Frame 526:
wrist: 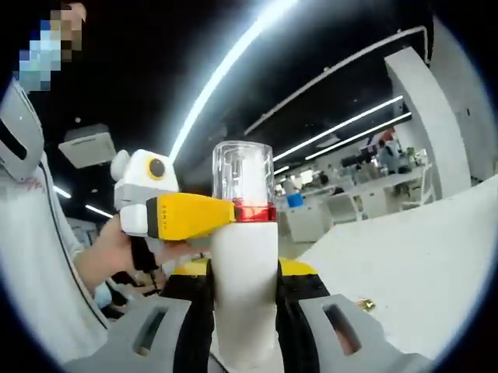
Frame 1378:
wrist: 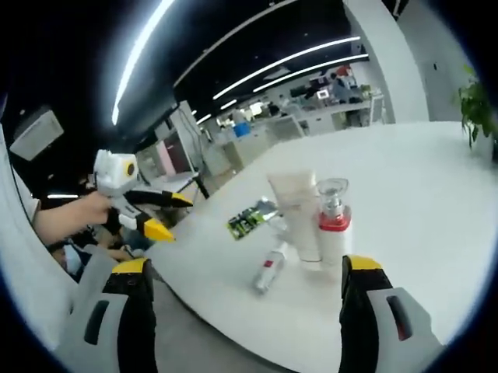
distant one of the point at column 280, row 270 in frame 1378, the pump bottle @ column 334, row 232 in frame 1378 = point at column 280, row 270 in frame 1378
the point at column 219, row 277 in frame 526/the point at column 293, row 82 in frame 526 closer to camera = point at column 219, row 277 in frame 526
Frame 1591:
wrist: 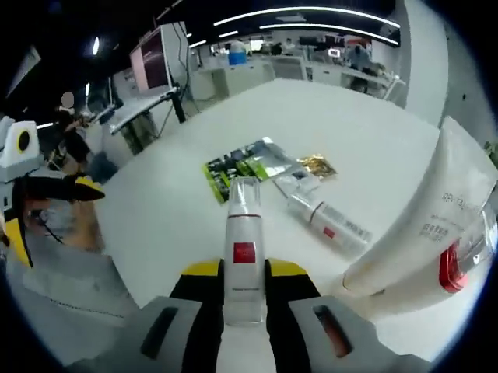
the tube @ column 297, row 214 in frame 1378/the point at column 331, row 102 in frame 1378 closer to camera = tube @ column 297, row 214 in frame 1378
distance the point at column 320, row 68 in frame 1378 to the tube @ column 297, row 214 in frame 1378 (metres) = 5.6
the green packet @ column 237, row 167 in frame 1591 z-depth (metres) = 0.3
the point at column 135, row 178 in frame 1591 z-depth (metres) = 0.4
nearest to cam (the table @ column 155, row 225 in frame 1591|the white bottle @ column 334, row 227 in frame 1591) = white bottle
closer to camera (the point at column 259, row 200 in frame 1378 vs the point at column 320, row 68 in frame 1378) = point at column 259, row 200 in frame 1378
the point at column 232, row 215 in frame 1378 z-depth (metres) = 0.5
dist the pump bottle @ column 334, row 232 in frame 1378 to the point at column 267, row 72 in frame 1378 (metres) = 5.6
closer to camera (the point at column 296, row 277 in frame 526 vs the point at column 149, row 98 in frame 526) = point at column 296, row 277 in frame 526
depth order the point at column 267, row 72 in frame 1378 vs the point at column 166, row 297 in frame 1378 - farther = point at column 267, row 72 in frame 1378
